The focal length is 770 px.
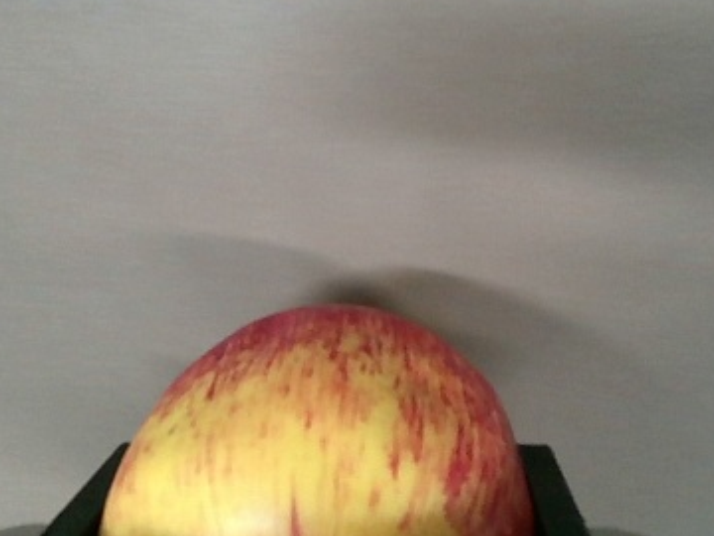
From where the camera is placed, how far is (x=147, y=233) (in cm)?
17.8

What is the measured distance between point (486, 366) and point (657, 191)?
5.4 centimetres

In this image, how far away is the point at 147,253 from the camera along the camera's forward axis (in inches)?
7.07

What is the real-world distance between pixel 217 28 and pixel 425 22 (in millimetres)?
44

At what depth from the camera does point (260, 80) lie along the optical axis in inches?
6.34

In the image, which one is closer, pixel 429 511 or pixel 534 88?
pixel 429 511

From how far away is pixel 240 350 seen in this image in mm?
130

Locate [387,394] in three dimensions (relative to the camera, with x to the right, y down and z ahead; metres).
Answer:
(0.005, 0.019, 0.120)

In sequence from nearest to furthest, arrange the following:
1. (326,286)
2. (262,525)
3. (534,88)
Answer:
(262,525) → (534,88) → (326,286)

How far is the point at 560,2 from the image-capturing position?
14.7cm

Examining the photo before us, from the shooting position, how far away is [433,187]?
0.535 ft

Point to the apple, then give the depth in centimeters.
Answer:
[320, 501], 10.9 centimeters

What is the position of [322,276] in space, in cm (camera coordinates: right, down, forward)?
(-0.8, 0.2, 17.4)

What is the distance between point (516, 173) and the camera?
16.0 cm

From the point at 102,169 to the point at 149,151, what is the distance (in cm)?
1.3

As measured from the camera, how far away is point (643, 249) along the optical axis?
0.529 ft

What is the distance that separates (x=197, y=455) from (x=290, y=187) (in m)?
0.070

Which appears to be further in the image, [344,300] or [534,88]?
[344,300]
